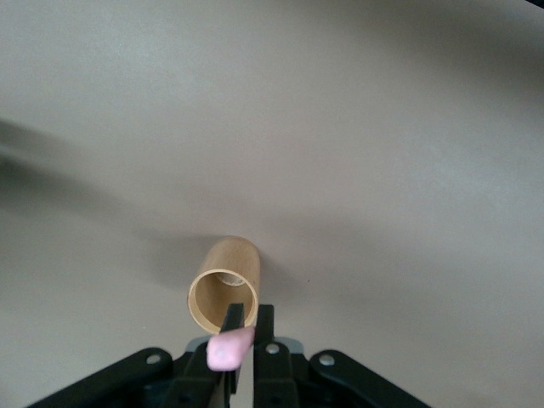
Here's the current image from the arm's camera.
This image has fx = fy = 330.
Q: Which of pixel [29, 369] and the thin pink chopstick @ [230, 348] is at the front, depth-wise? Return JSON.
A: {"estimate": "thin pink chopstick @ [230, 348]"}
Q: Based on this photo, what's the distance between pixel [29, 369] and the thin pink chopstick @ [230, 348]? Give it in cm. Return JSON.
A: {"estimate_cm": 60.5}
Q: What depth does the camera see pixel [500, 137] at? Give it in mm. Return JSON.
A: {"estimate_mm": 460}
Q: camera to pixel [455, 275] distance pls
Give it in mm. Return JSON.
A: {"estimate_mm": 506}
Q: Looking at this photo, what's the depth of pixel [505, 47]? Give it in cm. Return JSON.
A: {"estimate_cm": 43.4}
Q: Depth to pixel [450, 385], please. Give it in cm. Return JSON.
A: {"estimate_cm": 55.0}
